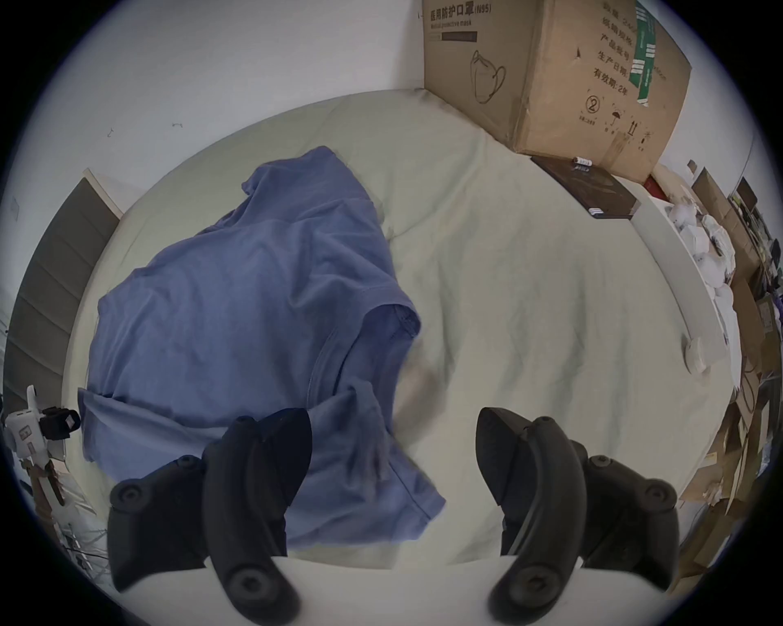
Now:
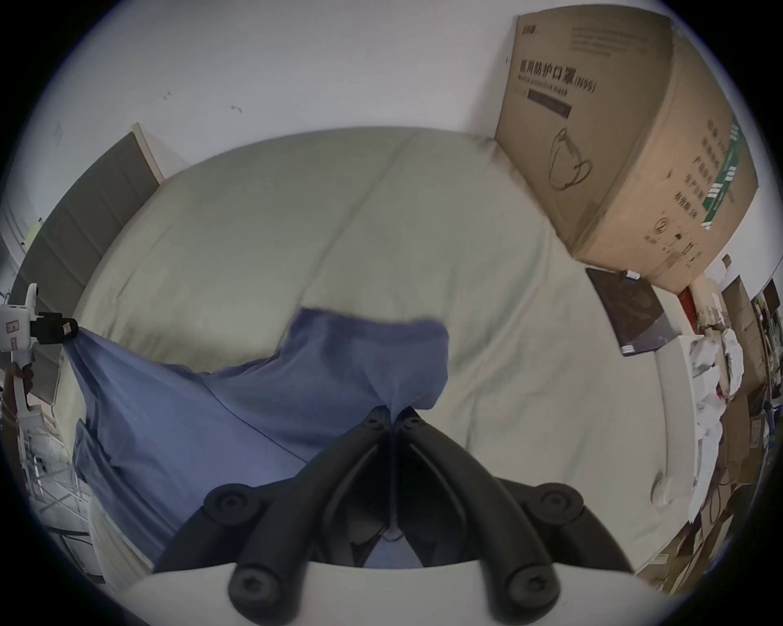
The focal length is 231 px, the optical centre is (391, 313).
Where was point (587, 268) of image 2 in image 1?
[531, 157]
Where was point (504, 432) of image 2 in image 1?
[481, 284]
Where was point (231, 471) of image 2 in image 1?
[197, 409]
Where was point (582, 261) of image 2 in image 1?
[524, 153]
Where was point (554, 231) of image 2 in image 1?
[490, 135]
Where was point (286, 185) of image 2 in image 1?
[232, 164]
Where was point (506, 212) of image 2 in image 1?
[438, 129]
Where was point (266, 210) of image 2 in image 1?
[217, 186]
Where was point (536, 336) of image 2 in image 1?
[488, 202]
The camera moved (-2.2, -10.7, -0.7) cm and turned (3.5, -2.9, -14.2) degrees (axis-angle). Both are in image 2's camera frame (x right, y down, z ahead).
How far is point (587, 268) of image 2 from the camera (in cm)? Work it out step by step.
Same point in image 1: (531, 157)
Lens distortion: too large to triangulate
Depth: about 29.7 cm
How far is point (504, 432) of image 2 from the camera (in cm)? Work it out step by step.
Same point in image 1: (481, 284)
Lens distortion: too large to triangulate
Depth: about 18.7 cm
